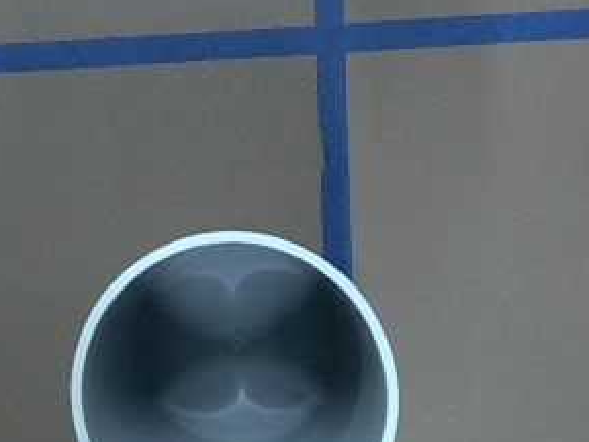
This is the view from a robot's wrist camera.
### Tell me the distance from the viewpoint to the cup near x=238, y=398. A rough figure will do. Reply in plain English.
Looking through the camera, the cup near x=238, y=398 is about 33 cm away.

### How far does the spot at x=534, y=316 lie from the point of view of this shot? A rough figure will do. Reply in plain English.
The camera sees the spot at x=534, y=316 at a depth of 34 cm.

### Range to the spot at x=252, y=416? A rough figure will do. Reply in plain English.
In camera coordinates, the spot at x=252, y=416 has a depth of 33 cm.

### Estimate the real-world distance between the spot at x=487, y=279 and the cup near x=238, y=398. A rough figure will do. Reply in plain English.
As the crow flies, the spot at x=487, y=279 to the cup near x=238, y=398 is 10 cm.

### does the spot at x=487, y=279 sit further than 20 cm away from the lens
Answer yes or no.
yes

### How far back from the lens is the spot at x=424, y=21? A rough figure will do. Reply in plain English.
The range from the camera to the spot at x=424, y=21 is 34 cm.

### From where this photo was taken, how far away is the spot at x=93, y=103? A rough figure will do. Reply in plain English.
The spot at x=93, y=103 is at a depth of 33 cm.

